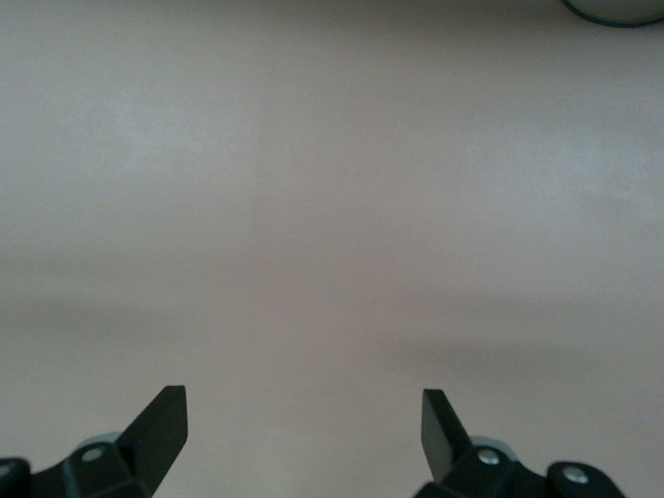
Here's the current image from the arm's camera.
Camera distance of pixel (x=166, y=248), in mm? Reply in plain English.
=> In camera coordinates, pixel (x=166, y=248) has a depth of 571 millimeters.
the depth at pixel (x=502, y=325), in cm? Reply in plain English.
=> The camera is separated from pixel (x=502, y=325) by 58.8 centimeters.
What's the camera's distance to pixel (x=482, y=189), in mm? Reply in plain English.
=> Pixel (x=482, y=189) has a depth from the camera of 563 millimeters.
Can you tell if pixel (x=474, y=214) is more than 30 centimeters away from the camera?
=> yes
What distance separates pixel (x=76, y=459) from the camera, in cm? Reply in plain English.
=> Seen from the camera, pixel (x=76, y=459) lies at a depth of 10.2 centimeters.
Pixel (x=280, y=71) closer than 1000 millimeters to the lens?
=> yes
